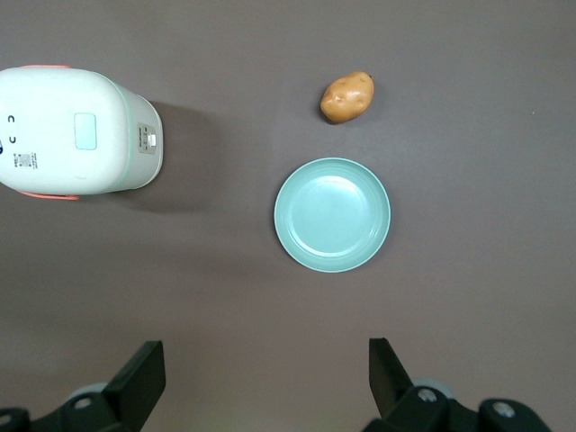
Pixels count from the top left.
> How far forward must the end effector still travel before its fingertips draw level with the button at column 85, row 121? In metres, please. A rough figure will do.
0.29 metres from the fingertips.
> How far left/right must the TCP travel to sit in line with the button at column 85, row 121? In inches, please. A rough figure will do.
10 inches left.
